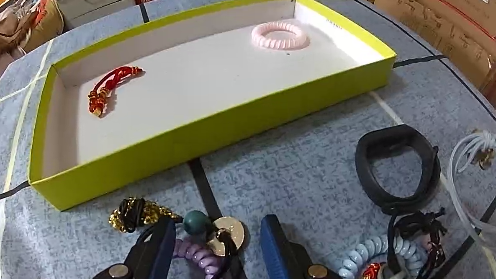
If someone slid the red charm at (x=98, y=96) over to the teal bead, would it travel up or down in the frame?
Answer:
Down
Direction check: does moving the teal bead to the red charm mean going left or right in the image?
Answer:
Left
does moving the red charm to the teal bead mean bringing it closer to the camera or farther from the camera?
Answer:
Closer
Does the teal bead measure less than 3.2 centimeters in width? Write 1 for yes and 0 for no.
Answer:
1
